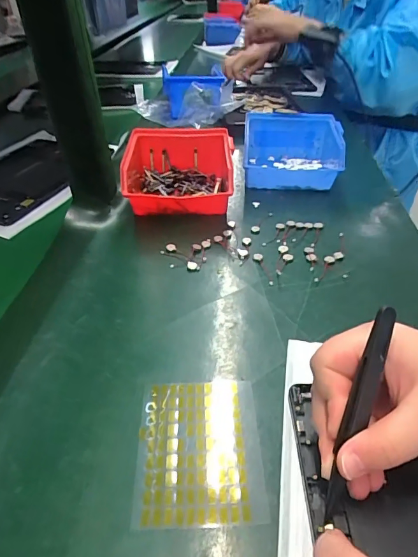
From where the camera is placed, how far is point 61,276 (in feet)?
1.214

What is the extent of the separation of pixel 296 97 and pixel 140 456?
79.3 cm

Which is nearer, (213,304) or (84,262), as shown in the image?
(213,304)

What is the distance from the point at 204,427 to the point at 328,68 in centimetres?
69.4

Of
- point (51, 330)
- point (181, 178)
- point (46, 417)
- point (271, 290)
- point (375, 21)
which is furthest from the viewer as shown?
point (375, 21)

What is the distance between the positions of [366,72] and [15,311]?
63.0cm

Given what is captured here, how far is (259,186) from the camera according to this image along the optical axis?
51.0 cm

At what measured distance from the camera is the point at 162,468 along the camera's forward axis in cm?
23.1

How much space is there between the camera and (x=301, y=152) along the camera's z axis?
1.870 ft

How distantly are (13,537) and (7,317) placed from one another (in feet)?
0.582

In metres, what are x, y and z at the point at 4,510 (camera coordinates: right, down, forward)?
(-0.112, 0.127, 0.214)

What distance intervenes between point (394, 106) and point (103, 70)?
0.700 meters

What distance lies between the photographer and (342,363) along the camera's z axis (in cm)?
21.0

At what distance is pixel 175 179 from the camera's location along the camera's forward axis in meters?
0.503

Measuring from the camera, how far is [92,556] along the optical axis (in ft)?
0.655

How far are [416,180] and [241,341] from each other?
775 millimetres

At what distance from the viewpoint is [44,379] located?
0.282 m

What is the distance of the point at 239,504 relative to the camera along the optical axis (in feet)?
0.707

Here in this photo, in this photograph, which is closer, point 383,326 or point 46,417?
point 383,326

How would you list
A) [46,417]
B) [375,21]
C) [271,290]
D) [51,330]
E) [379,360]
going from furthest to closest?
1. [375,21]
2. [271,290]
3. [51,330]
4. [46,417]
5. [379,360]

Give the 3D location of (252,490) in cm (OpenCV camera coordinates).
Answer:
(2.5, 12.0, 22.2)

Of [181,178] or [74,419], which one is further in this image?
[181,178]

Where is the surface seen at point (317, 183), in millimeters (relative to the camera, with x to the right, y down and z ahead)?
(136, -119, 489)
